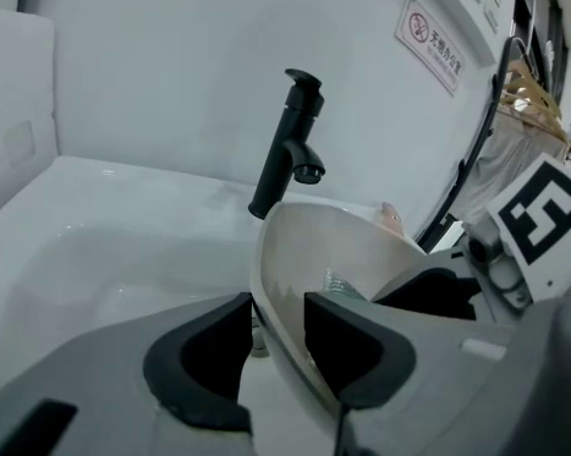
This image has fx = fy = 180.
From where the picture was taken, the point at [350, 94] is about 0.266m away.
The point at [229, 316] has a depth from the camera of 0.076m.
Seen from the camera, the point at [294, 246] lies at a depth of 0.198m.
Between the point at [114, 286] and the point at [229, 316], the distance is 0.189m.
